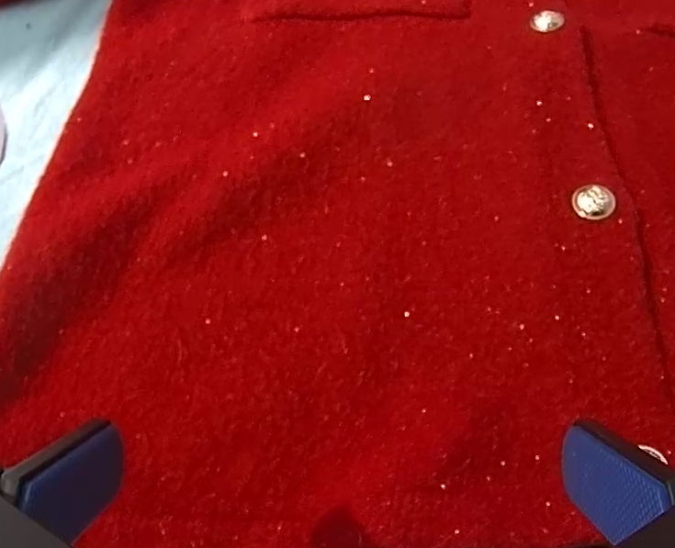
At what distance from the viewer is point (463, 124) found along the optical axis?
0.948 ft

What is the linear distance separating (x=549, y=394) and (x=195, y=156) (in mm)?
164

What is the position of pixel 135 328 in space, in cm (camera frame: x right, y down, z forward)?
(-7.1, 1.9, 23.5)

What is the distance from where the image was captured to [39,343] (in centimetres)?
22.7

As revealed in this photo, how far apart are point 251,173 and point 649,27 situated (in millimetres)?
233

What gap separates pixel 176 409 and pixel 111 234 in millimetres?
75

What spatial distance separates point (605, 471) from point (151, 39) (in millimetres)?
287

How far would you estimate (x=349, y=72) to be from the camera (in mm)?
305

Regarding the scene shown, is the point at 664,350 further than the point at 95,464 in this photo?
Yes

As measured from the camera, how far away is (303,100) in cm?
29.3

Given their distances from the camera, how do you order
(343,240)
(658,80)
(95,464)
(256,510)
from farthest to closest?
(658,80)
(343,240)
(256,510)
(95,464)

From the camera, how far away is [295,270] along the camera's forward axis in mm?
250

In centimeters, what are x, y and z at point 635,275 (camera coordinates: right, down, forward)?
(11.5, 0.1, 25.0)

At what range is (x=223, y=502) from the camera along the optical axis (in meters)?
0.203

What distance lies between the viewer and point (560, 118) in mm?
291

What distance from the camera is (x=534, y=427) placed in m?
0.216

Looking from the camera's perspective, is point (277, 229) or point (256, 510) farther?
point (277, 229)
